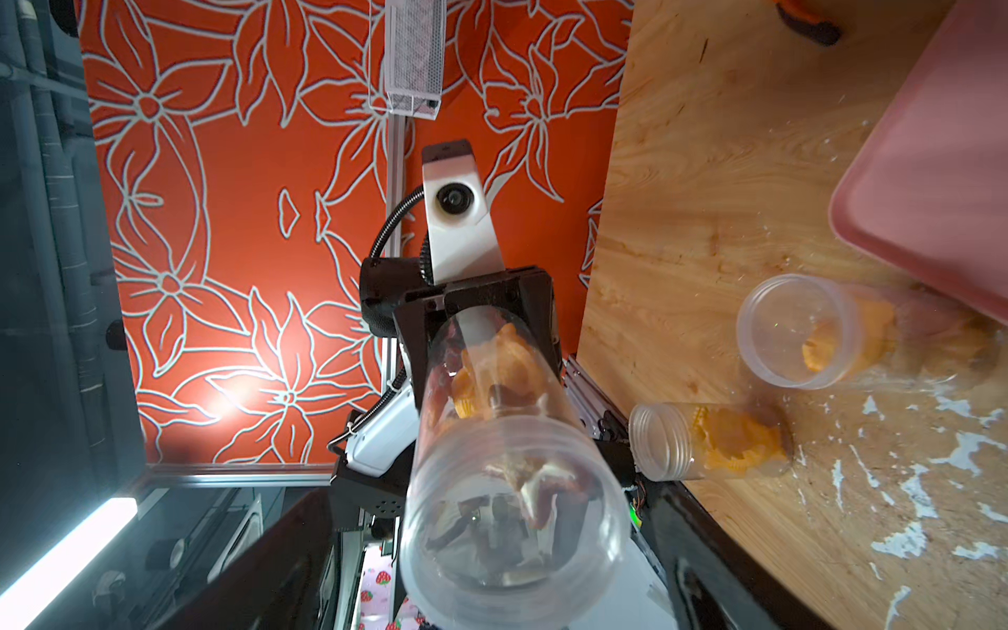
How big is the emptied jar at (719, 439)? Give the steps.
Physical span ≈ 14.2 cm
Opposite edges: (630, 443), (790, 437)
Span in the image = √((790 − 630)² + (443 − 437)²) = 160 px
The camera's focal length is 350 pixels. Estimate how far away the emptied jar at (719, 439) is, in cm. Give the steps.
Distance = focal length × physical span ÷ span in the image = 350 × 14.2 ÷ 160 = 31.1 cm
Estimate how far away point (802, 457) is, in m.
0.312
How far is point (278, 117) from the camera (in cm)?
63.5
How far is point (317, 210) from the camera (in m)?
0.683
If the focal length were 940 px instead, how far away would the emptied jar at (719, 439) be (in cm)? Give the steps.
Distance = focal length × physical span ÷ span in the image = 940 × 14.2 ÷ 160 = 83.4 cm
